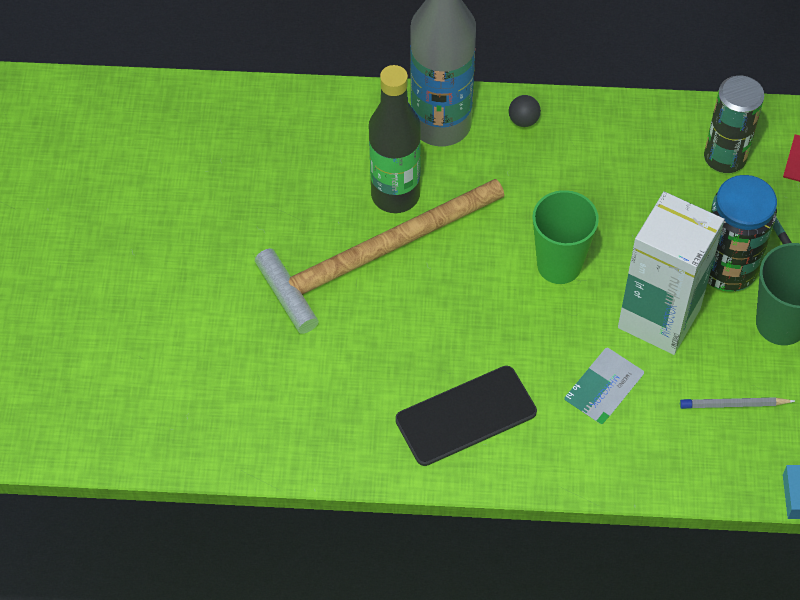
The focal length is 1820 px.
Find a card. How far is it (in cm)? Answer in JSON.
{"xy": [604, 385], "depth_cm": 207.7}
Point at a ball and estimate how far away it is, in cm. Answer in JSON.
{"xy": [524, 111], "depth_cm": 223.2}
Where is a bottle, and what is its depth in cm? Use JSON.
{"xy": [394, 146], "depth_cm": 208.0}
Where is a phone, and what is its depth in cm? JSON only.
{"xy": [465, 415], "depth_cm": 205.0}
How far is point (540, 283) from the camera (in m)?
2.147
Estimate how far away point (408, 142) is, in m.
2.082
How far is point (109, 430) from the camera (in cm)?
205.2
